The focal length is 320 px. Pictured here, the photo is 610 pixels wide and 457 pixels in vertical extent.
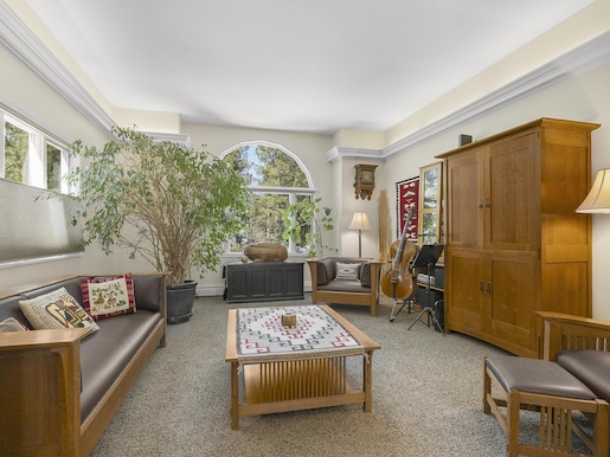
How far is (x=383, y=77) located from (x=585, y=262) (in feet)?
9.24

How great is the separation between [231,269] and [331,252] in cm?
193

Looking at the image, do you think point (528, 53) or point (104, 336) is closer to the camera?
point (104, 336)

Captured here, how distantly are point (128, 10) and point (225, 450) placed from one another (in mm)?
3399

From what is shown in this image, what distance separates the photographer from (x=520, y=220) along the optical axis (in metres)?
2.76

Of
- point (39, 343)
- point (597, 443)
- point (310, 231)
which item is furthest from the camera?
point (310, 231)

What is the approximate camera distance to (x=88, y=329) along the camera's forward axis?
1.32 meters

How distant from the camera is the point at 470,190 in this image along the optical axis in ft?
10.9

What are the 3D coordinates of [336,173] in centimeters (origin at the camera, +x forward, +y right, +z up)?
(594, 59, 101)

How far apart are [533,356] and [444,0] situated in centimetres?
294

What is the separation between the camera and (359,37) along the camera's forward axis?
3.15m

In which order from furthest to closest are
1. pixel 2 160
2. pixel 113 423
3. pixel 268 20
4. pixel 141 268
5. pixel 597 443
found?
pixel 141 268
pixel 268 20
pixel 2 160
pixel 113 423
pixel 597 443

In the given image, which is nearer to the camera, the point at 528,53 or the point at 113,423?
the point at 113,423

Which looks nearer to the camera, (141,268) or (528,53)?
(528,53)

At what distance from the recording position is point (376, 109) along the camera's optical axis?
4.90 m

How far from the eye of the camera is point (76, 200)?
3524 mm

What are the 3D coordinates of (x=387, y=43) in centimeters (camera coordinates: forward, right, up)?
(325, 82, 184)

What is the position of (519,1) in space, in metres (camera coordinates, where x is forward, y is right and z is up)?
(2.64, 1.72, 1.82)

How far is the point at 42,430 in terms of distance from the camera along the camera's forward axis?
1.25 meters

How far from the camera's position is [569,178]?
2634 mm

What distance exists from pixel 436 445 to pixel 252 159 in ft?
16.6

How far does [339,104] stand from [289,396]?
4.00 metres

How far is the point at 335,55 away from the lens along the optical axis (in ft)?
11.4
